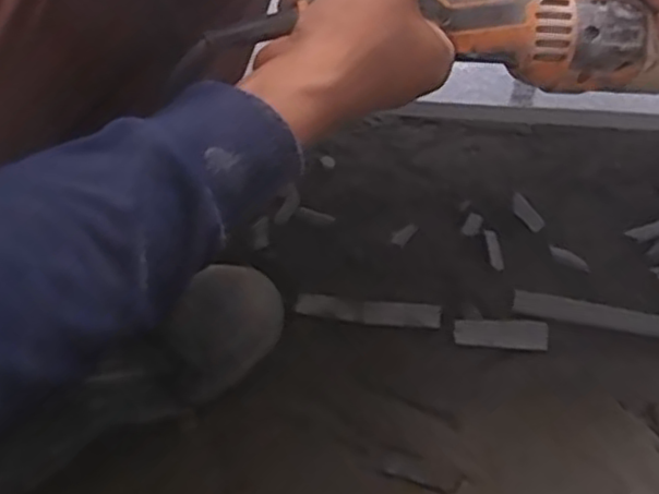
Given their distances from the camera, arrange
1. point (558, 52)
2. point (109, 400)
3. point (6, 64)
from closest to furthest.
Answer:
point (6, 64) < point (558, 52) < point (109, 400)

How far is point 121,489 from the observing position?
582mm

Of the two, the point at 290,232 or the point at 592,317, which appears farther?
the point at 290,232

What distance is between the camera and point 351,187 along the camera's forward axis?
751mm

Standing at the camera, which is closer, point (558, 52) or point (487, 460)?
point (558, 52)

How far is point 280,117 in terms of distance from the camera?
32.8cm

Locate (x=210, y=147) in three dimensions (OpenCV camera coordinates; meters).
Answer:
(-0.051, -0.042, 0.312)

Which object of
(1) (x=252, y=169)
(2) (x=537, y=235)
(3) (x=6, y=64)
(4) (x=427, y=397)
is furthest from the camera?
(2) (x=537, y=235)

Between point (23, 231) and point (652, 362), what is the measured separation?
0.529 metres

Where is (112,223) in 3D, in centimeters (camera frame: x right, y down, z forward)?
(-8.3, -1.0, 28.5)

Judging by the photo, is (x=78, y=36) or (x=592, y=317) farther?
(x=592, y=317)

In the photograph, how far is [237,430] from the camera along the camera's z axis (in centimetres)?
62.7

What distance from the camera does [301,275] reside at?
0.703 metres

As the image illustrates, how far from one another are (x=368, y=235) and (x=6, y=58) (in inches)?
16.13

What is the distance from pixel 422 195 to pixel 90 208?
49.0 centimetres

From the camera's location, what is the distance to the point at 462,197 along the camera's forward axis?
2.408 feet

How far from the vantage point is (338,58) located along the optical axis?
13.71 inches

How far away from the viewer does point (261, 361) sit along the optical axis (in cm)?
65.5

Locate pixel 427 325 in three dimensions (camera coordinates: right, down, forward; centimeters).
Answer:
(8.3, 6.5, 65.8)

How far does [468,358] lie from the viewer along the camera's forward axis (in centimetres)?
64.0

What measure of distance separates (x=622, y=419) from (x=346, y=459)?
8.56 inches

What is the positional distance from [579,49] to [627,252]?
34.2cm

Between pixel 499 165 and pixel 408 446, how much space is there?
0.303 m
